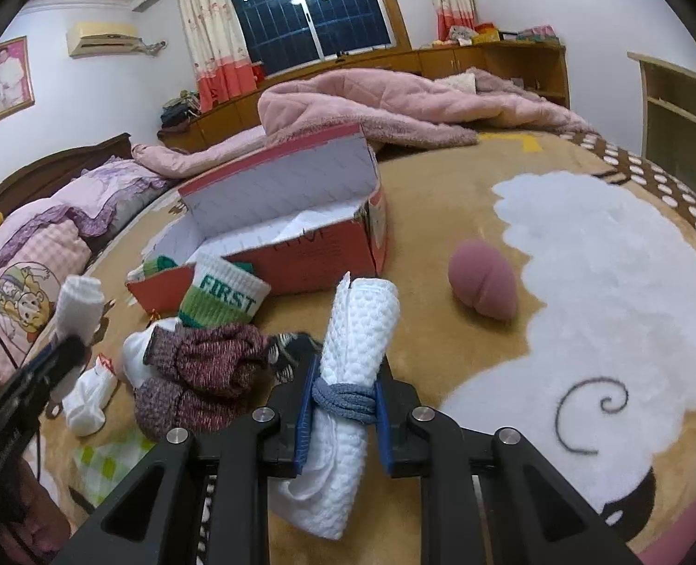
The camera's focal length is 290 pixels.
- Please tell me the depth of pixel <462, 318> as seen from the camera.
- 16.0 cm
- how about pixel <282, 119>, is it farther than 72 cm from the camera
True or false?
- false
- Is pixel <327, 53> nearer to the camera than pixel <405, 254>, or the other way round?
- pixel <405, 254>
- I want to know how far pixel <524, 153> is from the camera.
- 33.1 cm
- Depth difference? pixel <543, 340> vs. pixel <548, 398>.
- 2.3 cm
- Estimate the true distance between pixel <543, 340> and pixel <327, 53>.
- 290.4 cm
